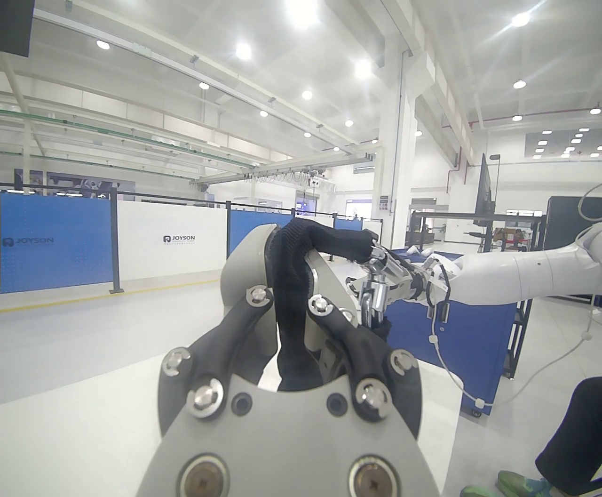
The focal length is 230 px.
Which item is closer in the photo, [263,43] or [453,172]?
[263,43]

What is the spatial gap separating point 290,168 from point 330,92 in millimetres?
1950

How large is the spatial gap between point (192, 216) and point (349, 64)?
11.628 ft

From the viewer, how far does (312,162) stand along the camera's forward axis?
5.56 metres

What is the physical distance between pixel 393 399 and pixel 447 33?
4.84 metres

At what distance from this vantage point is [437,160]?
6.08 metres

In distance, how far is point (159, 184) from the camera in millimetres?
5584

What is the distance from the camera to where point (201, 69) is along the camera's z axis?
3596 millimetres

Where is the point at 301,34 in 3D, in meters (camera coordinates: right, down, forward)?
(0.128, -3.154, 3.144)

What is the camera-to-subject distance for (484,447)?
0.96 meters

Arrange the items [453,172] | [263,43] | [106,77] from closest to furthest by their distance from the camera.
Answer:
1. [263,43]
2. [106,77]
3. [453,172]

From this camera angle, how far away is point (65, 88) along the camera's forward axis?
3.71 m

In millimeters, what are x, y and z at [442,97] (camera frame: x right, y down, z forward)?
(2753, -2770, 3929)

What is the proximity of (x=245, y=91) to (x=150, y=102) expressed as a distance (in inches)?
82.05

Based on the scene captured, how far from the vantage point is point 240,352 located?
0.260 ft

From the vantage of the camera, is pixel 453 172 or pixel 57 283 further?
pixel 453 172

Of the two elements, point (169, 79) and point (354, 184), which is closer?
point (169, 79)

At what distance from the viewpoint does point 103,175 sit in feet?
15.68

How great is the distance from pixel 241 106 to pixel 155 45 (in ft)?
6.23

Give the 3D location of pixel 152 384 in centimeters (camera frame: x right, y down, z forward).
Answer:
(-29.0, 28.2, 44.9)

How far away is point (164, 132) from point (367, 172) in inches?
192.25

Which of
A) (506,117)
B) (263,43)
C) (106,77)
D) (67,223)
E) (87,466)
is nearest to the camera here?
(87,466)

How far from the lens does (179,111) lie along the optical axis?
15.750ft
